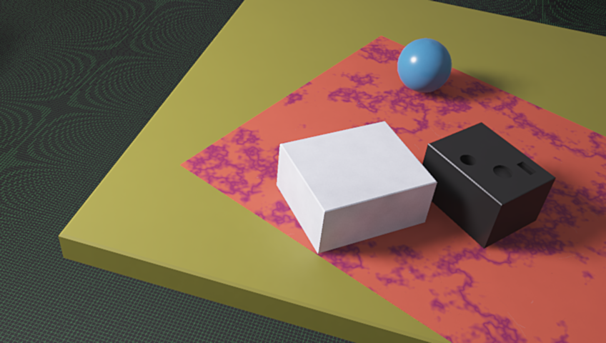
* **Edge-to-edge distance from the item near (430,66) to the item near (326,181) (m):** 0.11
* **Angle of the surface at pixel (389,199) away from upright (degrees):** 1
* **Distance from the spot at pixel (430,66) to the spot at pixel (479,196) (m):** 0.19
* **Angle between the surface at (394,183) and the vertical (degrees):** 90
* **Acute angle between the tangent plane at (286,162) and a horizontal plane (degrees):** 89
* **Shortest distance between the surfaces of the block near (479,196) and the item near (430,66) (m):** 0.10
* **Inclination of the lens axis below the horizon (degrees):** 41
